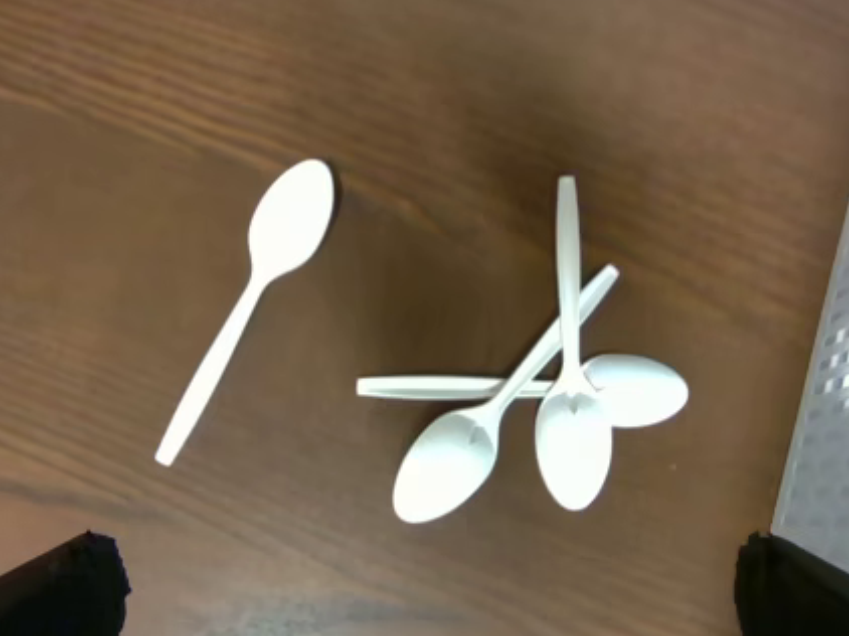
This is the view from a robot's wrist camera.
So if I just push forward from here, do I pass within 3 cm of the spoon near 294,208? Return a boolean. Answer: False
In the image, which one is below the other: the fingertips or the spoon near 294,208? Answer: The fingertips
